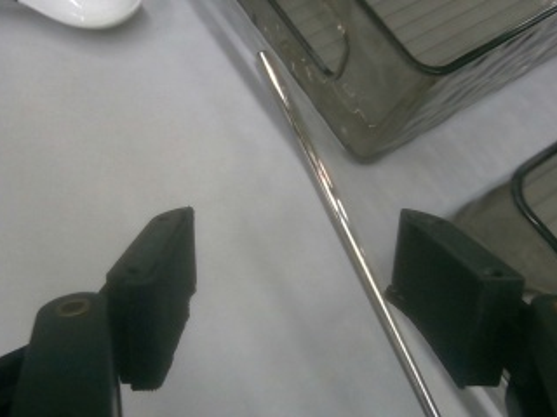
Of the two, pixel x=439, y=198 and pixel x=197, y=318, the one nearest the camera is pixel x=197, y=318.
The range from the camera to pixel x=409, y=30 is 22.1 centimeters.
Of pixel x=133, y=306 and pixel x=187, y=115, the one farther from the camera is pixel x=187, y=115.
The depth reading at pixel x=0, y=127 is 18.4 centimeters.
